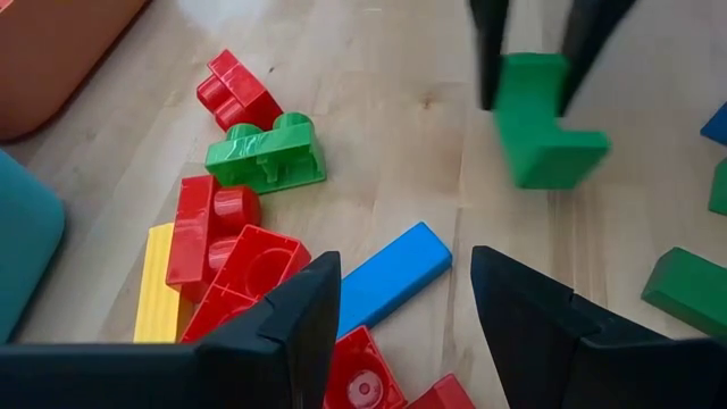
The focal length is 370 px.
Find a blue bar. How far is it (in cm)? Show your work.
Pixel: (412, 260)
Edges: (368, 261), (401, 304)
Apparent size = sqrt((401 - 368)**2 + (304 - 261)**2) = 54 px
Real size ~ 2.6 cm
Distance from the camera = focal length * real size / apparent size = 370 * 2.6 / 54 = 17.8 cm
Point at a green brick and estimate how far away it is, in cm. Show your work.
Pixel: (270, 160)
Edges: (207, 168), (317, 144)
Apparent size = sqrt((317 - 207)**2 + (168 - 144)**2) = 113 px
Real size ~ 6.4 cm
Distance from the camera = focal length * real size / apparent size = 370 * 6.4 / 113 = 21.0 cm
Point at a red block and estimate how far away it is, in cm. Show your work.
Pixel: (233, 96)
Edges: (216, 120), (256, 80)
Apparent size = sqrt((256 - 216)**2 + (120 - 80)**2) = 57 px
Real size ~ 3.7 cm
Distance from the camera = focal length * real size / apparent size = 370 * 3.7 / 57 = 24.0 cm
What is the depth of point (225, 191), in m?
0.203
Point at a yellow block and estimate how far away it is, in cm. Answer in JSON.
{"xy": [165, 308], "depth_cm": 18.8}
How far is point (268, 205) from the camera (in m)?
0.226
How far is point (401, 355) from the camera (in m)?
0.170
